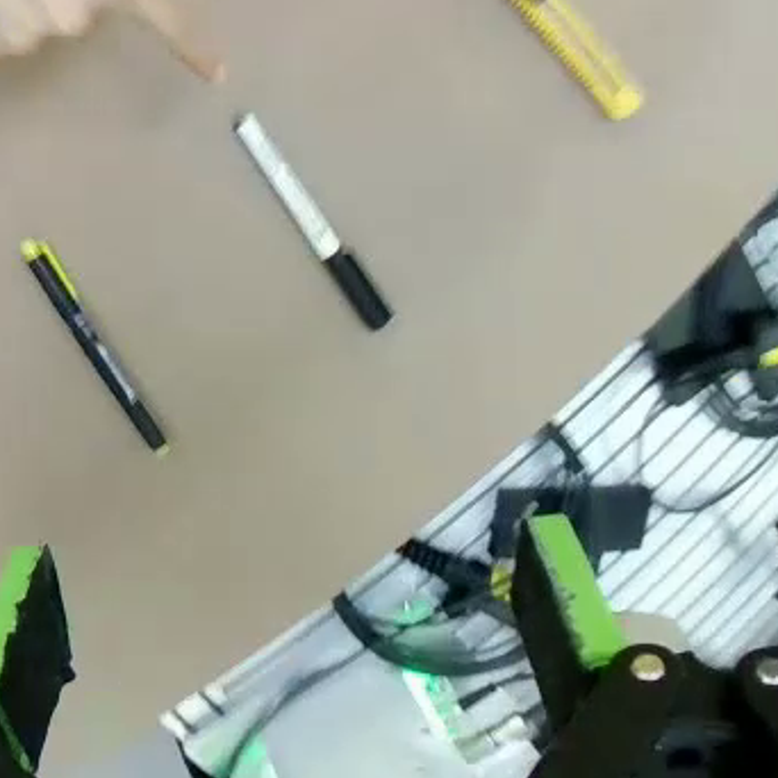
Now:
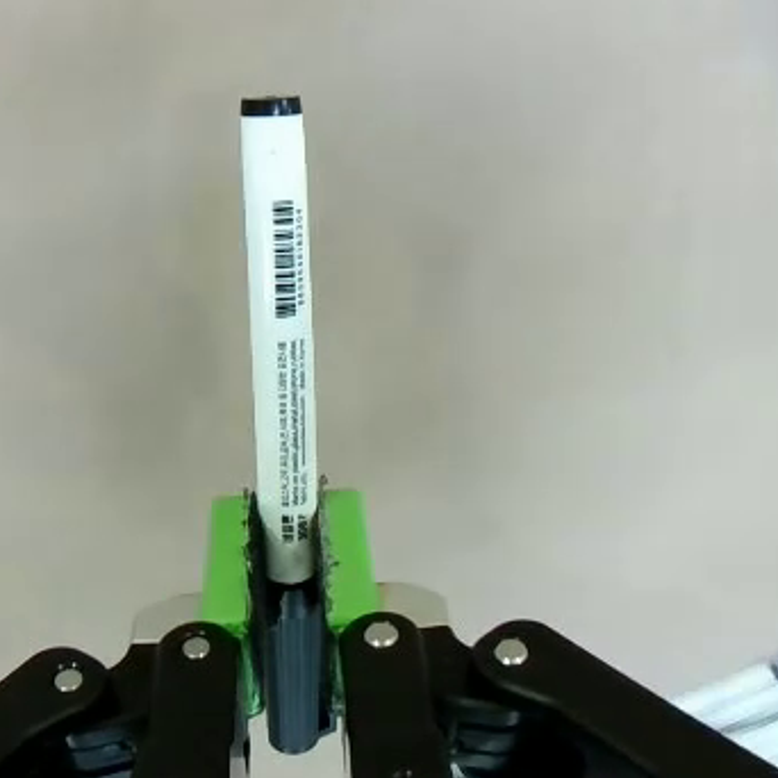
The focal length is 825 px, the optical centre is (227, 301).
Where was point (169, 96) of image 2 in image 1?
[240, 143]
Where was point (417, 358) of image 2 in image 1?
[367, 215]
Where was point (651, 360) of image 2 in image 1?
[464, 184]
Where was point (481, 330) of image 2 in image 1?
[387, 195]
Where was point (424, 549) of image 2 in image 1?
[409, 308]
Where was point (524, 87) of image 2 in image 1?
[364, 96]
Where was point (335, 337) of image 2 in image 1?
[333, 217]
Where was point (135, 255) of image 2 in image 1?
[245, 210]
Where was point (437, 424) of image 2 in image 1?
[388, 242]
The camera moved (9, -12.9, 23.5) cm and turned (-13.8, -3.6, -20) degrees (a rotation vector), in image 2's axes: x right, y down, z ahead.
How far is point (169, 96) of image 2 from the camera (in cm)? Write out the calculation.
Same point in image 1: (240, 143)
Lens distortion: small
With the camera's turn undone = (240, 143) rotated by (13.8, 3.6, 20) degrees = (388, -49)
Disparity in x = 388 - 169 = 219 px
Pixels from centre = 388 - 227 = 161 px
Depth = (focal length * move right - pixels from centre * move ahead) / disparity = (825 * 9 - 161 * 23.5) / 219 = (7425 - 3783.5) / 219 = 3641.5 / 219 = 16.6 cm
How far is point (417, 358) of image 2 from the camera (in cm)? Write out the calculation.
Same point in image 1: (367, 215)
Lens distortion: small
With the camera's turn undone = (367, 215) rotated by (13.8, 3.6, 20) degrees = (487, 74)
Disparity in y = 74 - 358 = -284 px
Pixels from centre = 74 - 301 = -227 px
Depth = (focal length * move down - pixels from centre * move ahead) / disparity = (825 * (-12.9) - (-227) * 23.5) / (-284) = (-10642.5 - (-5334.5)) / (-284) = -5308 / (-284) = 18.7 cm
